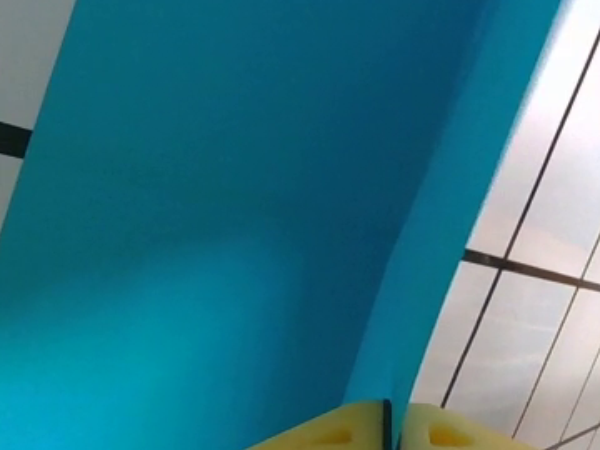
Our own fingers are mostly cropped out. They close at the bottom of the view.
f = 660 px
how far in front of the tool tip is the teal-blue paper at column 275, row 44, along the approach
Answer in cm.
=> 4.4 centimetres
Is the teal-blue paper at column 275, row 44 sitting left or right of the fingertips?
=> Left
